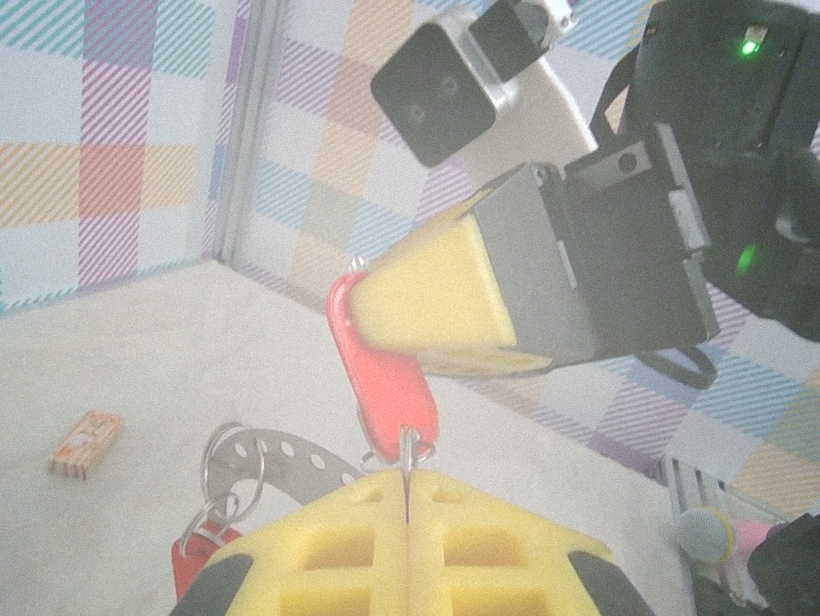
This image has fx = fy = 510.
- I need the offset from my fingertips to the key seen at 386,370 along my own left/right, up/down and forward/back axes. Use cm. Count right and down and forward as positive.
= [-0.5, -0.4, +3.7]
